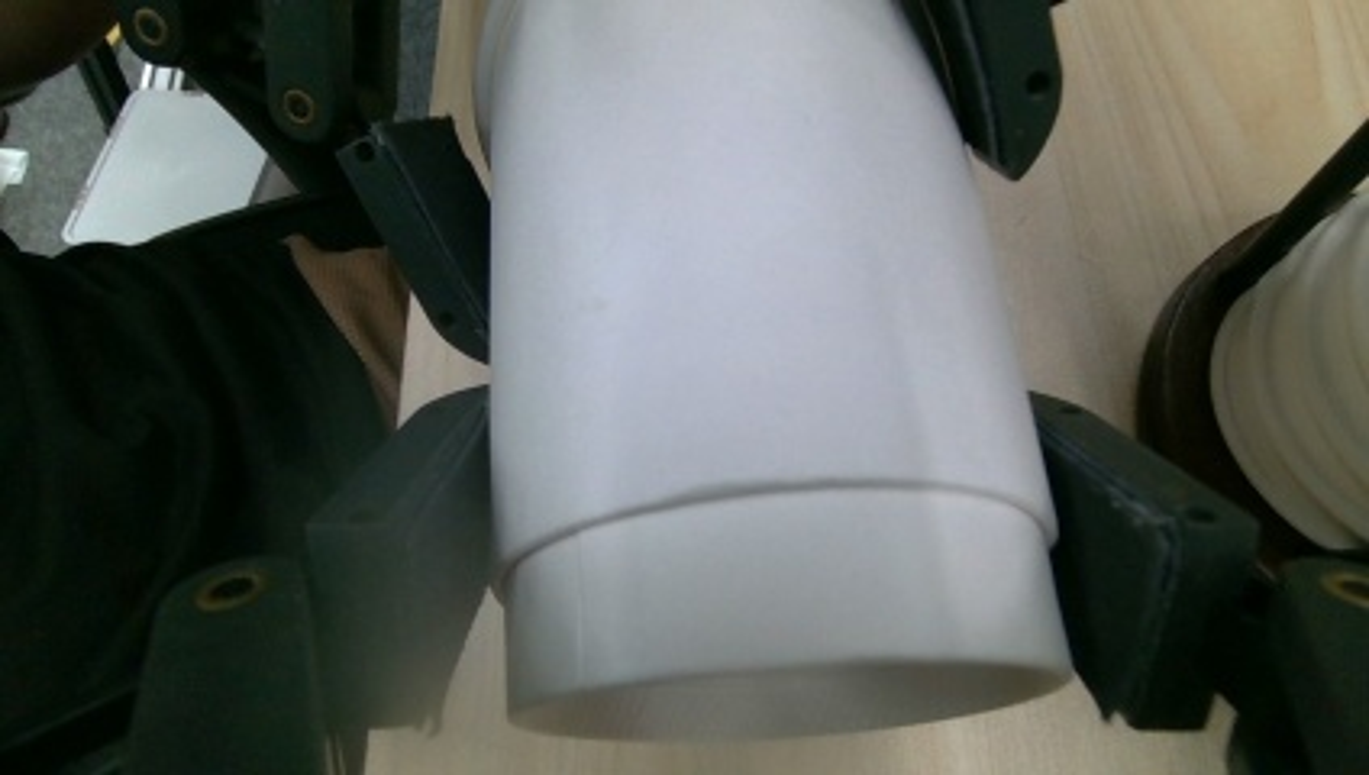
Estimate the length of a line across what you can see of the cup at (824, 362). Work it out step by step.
Real span ~ 5.4 cm
Edge pixels: (491, 373), (1014, 356)
Span in pixels = sqrt((1014 - 491)**2 + (373 - 356)**2) = 523 px
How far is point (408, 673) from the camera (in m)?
0.07
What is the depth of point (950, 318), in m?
0.07
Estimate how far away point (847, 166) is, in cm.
6.8
